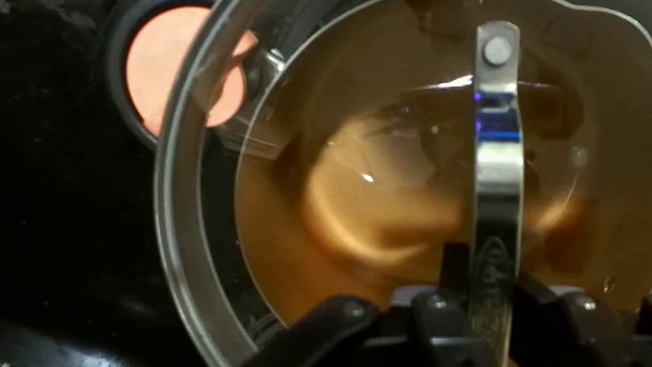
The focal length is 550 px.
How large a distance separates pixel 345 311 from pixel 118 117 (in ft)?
1.161

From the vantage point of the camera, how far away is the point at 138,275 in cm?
47.0

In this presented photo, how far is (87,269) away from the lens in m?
0.474

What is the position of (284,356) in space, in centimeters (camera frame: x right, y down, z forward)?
(-0.8, 3.3, 10.5)

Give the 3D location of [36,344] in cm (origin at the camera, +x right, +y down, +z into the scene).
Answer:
(-25.6, 14.4, 50.4)

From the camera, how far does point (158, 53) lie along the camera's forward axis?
246mm

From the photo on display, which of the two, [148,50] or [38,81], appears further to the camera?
[38,81]

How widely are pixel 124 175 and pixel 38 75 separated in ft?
0.299

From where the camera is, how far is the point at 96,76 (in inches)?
16.58

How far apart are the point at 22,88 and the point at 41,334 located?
0.708 ft

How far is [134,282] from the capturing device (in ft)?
1.550

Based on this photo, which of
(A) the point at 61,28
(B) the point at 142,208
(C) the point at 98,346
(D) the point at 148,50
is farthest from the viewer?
(C) the point at 98,346

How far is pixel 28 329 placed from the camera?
500 mm

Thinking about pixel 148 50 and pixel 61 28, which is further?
pixel 61 28

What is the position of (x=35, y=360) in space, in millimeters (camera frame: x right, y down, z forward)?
(-260, 160, 511)

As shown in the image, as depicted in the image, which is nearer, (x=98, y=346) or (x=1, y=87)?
(x=1, y=87)

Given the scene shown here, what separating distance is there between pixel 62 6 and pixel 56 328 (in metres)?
0.270

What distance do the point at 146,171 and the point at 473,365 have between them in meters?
0.385

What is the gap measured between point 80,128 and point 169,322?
0.575ft

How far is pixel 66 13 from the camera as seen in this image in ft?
1.340

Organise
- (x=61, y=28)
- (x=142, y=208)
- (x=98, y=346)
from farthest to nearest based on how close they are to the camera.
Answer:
(x=98, y=346) → (x=142, y=208) → (x=61, y=28)

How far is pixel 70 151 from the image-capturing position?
0.441m

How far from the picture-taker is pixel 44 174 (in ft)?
1.474
